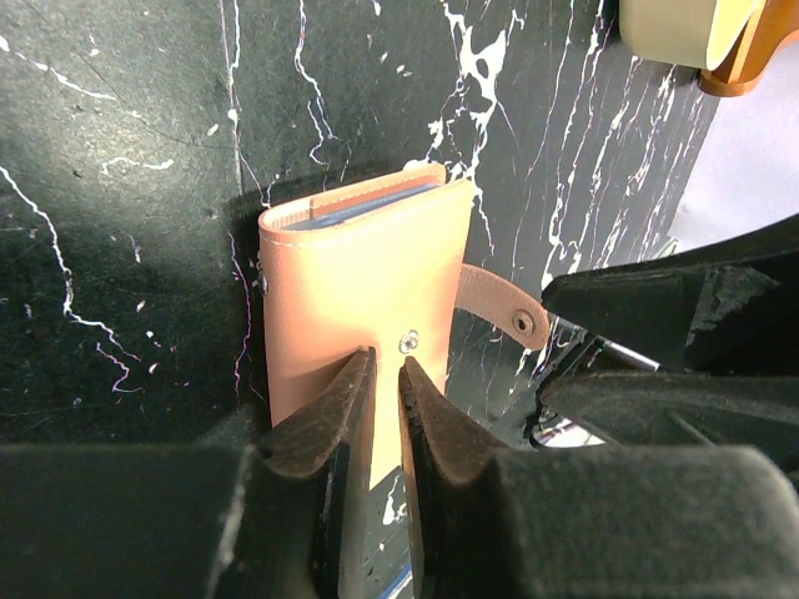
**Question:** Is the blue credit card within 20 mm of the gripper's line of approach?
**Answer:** No

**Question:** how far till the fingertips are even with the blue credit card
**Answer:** Close to 14 mm.

